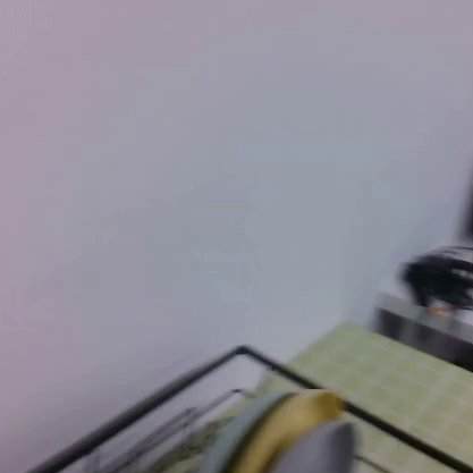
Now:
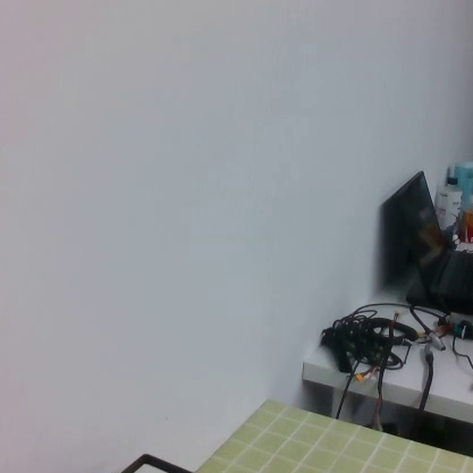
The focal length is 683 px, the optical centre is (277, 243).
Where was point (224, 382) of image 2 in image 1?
[310, 295]
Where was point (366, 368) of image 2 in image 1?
[441, 304]
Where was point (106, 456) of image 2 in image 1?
[205, 340]
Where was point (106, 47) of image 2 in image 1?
out of view
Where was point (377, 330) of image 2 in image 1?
[455, 271]
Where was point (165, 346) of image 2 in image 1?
[267, 250]
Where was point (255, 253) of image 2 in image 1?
[358, 177]
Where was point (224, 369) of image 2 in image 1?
[312, 282]
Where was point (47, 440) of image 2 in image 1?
[162, 315]
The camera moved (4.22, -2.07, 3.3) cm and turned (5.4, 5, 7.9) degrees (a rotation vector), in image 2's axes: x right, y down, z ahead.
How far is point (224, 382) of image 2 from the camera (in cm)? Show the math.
Same point in image 1: (310, 295)
Lens distortion: small
With the camera's turn undone = (310, 295) rotated by (-5.4, -5, -7.9) degrees = (262, 359)
Disparity in x = 262 - 224 = 38 px
Pixels from centre = 262 - 277 = -15 px
Depth = (focal length * move right - pixels from centre * move ahead) / disparity = (683 * 4.22 - (-15) * 3.3) / 38 = (2882.26 - (-49.5)) / 38 = 2931.76 / 38 = 77.2 cm
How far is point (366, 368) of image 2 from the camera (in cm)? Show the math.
Same point in image 1: (441, 304)
Lens distortion: small
With the camera's turn undone = (441, 304) rotated by (-5.4, -5, -7.9) degrees = (392, 349)
Disparity in x = 392 - 366 = 26 px
Pixels from centre = 392 - 277 = 115 px
Depth = (focal length * move right - pixels from centre * move ahead) / disparity = (683 * 4.22 - 115 * 3.3) / 26 = (2882.26 - 379.5) / 26 = 2502.76 / 26 = 96.3 cm
